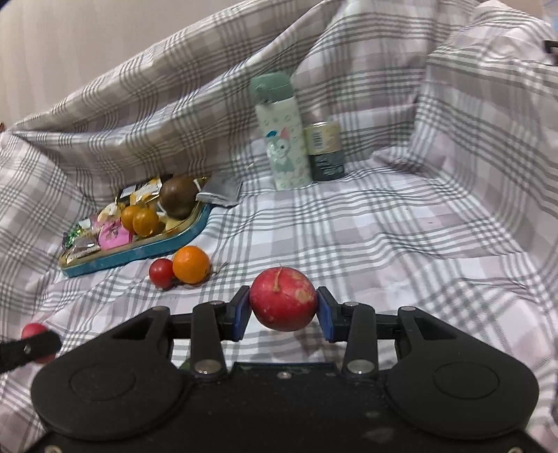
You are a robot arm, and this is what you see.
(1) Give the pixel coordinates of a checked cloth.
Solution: x=400, y=243
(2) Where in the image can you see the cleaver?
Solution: Cleaver not found
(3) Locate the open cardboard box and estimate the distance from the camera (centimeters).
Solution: Open cardboard box not found
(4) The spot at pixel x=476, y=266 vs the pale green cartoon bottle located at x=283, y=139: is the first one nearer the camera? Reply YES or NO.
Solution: YES
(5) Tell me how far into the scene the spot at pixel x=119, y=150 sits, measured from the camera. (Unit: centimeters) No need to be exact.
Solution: 40 centimetres
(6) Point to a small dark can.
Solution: x=325, y=151
